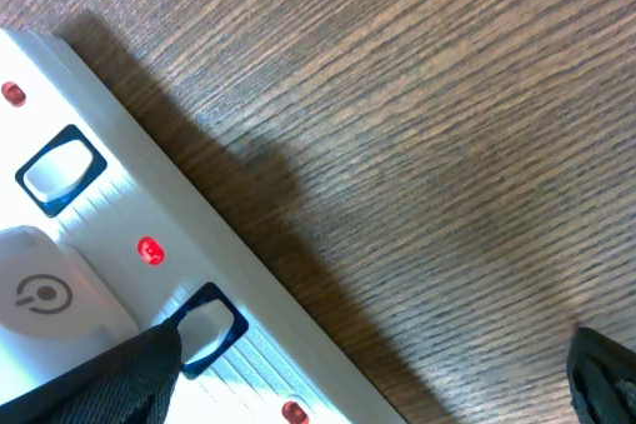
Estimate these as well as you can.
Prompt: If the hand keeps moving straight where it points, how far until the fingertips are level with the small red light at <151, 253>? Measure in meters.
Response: 0.012m

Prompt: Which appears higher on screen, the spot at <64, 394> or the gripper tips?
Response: the gripper tips

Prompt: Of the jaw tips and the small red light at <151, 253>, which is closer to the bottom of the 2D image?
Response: the jaw tips

